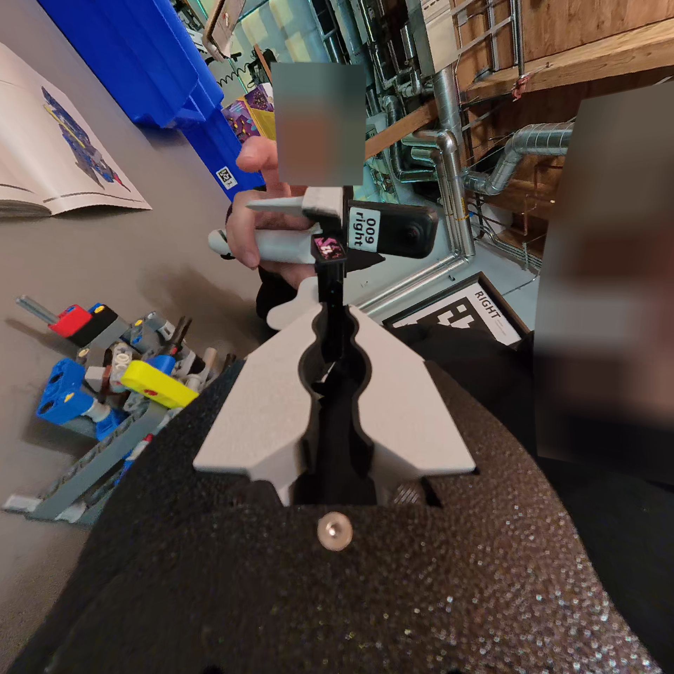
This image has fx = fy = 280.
Please tell me whether the point at x=432, y=25 or the point at x=514, y=489 is farther from the camera.

The point at x=432, y=25.

is the camera less than 8 inches away from the point at x=131, y=364
True or false?

True.

How far off is the point at x=648, y=597 from whoever took this picture in inches?

Roughly 8.2 inches.

Report the depth difference of the point at x=430, y=79 with respect to the point at x=378, y=598. [inches]

Roughly 130.5 inches.

More than 76 inches between the camera and the point at x=491, y=264? True or false?

True.

Straight-line distance, the point at x=430, y=79 to the point at x=131, y=364 in inches?

Roughly 182.0 inches.

